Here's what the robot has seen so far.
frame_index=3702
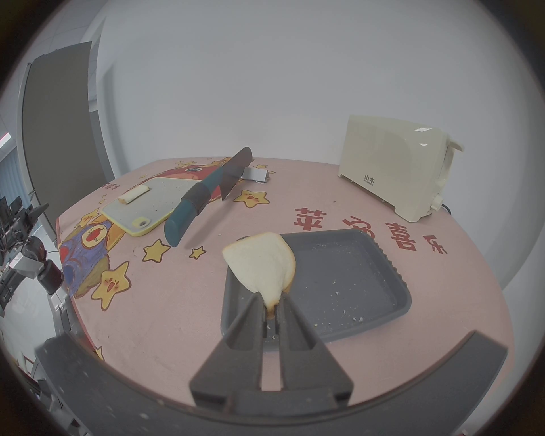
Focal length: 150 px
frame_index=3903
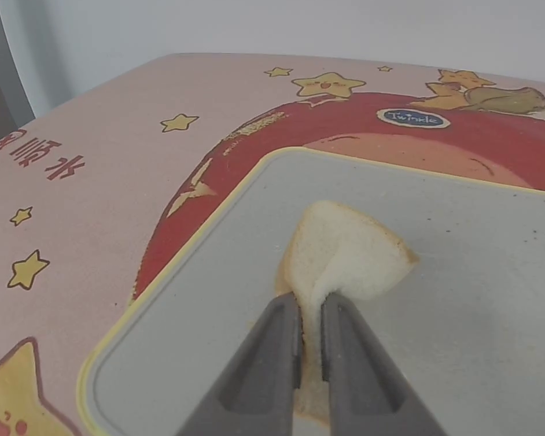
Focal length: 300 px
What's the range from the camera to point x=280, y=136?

31.2 cm.

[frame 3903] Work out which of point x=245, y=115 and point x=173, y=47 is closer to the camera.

Point x=245, y=115.

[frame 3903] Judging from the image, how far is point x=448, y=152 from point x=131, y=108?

42.1 cm.

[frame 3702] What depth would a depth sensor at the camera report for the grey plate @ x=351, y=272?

12.8 cm.

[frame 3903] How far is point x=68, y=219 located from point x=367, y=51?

47.4 cm.

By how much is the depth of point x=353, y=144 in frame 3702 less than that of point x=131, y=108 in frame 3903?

12.2 cm.

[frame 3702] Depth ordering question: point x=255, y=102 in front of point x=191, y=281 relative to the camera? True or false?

False.

